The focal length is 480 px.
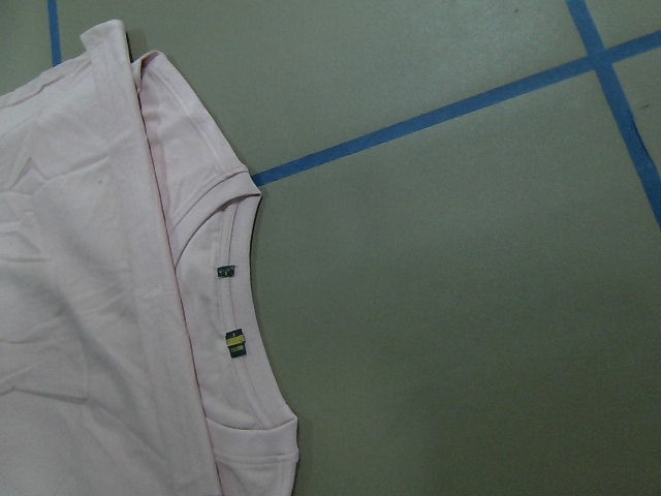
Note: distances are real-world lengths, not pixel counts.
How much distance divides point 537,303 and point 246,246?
18.9cm

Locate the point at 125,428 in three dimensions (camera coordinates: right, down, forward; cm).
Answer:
(-14.4, 12.7, 33.3)

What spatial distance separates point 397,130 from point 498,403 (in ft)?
0.590

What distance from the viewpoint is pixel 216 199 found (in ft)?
1.133

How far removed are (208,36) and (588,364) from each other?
0.352m

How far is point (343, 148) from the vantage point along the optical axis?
327 mm

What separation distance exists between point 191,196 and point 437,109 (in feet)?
0.605

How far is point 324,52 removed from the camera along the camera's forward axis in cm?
34.5

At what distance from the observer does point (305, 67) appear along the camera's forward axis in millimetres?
348

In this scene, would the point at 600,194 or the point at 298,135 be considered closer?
the point at 600,194

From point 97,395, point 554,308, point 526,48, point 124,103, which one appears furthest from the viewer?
point 124,103

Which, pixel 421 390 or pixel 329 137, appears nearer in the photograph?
pixel 421 390

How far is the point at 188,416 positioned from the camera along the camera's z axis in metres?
0.318

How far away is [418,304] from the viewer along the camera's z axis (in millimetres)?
292

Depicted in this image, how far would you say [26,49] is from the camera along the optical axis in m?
0.440

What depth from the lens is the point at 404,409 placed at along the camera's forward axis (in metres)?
0.284

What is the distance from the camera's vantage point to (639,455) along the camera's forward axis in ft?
0.807

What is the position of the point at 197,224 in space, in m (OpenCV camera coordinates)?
(-0.097, -0.016, 0.346)

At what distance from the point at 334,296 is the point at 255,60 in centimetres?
19.0

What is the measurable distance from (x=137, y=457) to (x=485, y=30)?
36.9cm

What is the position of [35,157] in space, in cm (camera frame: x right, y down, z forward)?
(-25.5, -7.7, 41.0)

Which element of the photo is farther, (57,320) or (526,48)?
(57,320)

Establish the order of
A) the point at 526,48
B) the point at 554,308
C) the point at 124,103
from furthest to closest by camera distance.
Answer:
the point at 124,103, the point at 526,48, the point at 554,308
